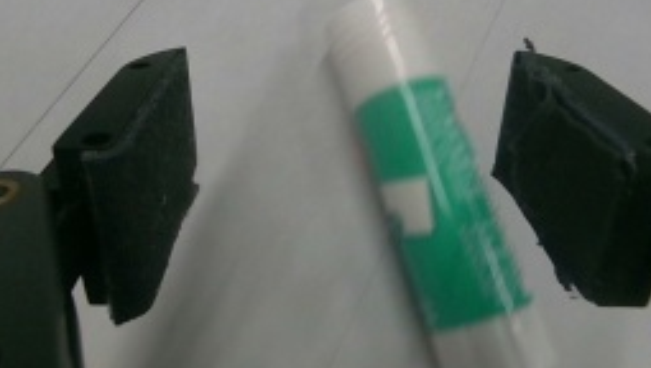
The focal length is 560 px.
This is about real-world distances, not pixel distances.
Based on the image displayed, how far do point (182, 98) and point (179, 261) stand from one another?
0.155 feet

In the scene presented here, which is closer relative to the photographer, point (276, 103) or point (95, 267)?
point (95, 267)

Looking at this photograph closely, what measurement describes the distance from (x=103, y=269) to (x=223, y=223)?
0.056 m

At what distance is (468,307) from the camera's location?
0.125m

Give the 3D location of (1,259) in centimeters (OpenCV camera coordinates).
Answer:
(-3.8, 0.9, 6.4)

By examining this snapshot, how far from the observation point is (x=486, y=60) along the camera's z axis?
16.9cm

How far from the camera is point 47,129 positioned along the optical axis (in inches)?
5.31

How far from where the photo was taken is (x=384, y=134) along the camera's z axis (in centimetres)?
13.4

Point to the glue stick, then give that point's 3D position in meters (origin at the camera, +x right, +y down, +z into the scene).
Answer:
(435, 208), at (0.025, 0.005, 0.127)

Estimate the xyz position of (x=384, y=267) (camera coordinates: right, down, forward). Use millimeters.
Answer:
(15, 21, 145)

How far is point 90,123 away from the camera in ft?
0.266

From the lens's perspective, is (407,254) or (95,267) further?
(407,254)

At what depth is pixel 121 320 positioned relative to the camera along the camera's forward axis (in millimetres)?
90

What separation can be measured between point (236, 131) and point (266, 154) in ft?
0.033

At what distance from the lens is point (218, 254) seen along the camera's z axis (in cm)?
13.6

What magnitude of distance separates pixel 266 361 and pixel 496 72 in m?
0.107

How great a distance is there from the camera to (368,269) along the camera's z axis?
144 mm
